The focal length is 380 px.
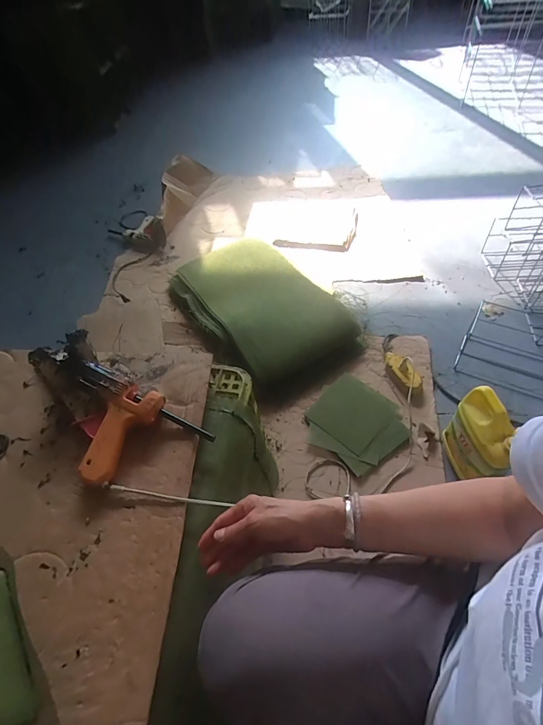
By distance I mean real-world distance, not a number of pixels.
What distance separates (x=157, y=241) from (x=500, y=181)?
1.447 m

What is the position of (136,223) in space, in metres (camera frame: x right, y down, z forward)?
(-0.580, -0.600, 1.639)

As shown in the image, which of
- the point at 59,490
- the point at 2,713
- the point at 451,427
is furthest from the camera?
the point at 451,427

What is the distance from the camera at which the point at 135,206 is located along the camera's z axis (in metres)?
1.696

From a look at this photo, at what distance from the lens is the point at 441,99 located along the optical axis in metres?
2.073

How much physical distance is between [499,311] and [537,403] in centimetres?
30.5

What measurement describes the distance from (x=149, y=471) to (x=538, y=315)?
110.9cm

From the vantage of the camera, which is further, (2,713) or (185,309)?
(185,309)

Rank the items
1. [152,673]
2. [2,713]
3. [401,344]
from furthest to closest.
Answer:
[401,344] → [152,673] → [2,713]

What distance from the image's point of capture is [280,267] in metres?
1.240

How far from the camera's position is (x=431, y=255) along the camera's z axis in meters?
1.358

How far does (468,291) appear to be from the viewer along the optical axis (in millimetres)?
1201

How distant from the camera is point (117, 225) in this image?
5.064 feet

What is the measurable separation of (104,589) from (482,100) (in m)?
2.551

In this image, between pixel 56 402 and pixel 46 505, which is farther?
pixel 56 402

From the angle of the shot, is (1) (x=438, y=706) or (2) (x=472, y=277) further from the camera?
(2) (x=472, y=277)

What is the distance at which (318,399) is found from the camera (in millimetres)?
986

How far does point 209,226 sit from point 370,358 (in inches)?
33.96

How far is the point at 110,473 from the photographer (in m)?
0.545

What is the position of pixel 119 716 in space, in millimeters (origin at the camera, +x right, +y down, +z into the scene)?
(-159, 372, 399)

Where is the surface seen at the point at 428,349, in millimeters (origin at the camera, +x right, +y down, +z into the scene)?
(438, -37, 1059)

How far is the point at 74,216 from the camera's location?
167.8 cm

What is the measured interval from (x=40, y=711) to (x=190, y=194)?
1629 millimetres
